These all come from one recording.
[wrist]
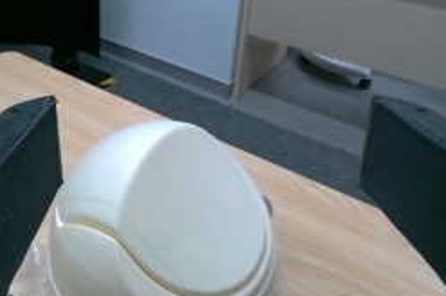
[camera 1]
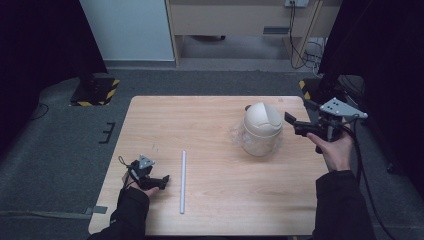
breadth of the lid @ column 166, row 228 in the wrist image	105 mm.
